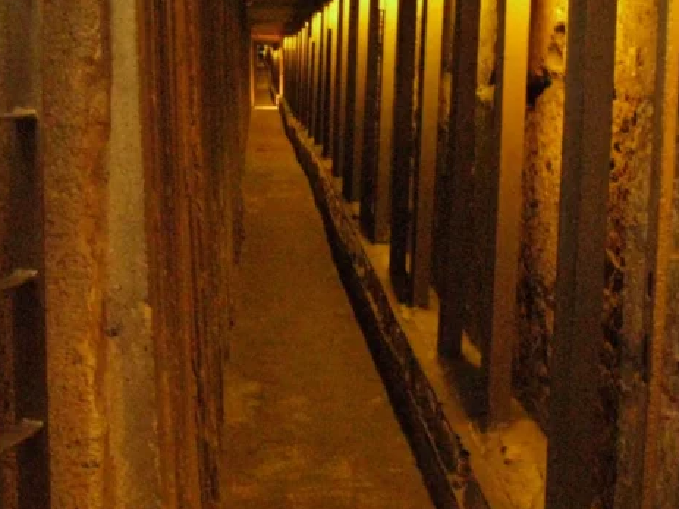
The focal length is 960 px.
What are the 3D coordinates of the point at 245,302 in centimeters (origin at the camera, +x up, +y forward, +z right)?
(-37, 762, -72)

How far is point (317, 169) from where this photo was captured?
1209 cm

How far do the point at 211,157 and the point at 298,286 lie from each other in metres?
3.76

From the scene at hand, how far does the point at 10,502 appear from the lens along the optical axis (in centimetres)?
237

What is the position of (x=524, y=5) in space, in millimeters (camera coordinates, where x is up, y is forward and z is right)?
(953, 3595, 706)

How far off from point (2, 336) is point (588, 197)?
5.58 ft

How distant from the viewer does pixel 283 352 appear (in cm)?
659

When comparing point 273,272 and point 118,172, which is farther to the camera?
point 273,272

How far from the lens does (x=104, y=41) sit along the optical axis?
2220 millimetres

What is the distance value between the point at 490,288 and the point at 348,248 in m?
4.41

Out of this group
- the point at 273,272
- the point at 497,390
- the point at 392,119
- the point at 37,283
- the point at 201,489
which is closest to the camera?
the point at 37,283

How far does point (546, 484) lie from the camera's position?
3200mm

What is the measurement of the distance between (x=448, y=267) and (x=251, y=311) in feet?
9.97

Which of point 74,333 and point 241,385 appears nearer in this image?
point 74,333

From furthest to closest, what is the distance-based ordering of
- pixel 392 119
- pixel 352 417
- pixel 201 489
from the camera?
pixel 392 119, pixel 352 417, pixel 201 489

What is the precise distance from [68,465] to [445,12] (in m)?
3.68

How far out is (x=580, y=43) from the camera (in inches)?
114

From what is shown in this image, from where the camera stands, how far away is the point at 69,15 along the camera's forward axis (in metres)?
2.20

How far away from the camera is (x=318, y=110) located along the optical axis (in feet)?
48.6

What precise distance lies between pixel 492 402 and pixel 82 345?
2.09m

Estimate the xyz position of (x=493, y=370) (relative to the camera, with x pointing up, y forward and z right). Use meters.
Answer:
(-0.47, 3.93, 0.63)

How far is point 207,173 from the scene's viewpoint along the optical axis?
13.4 feet
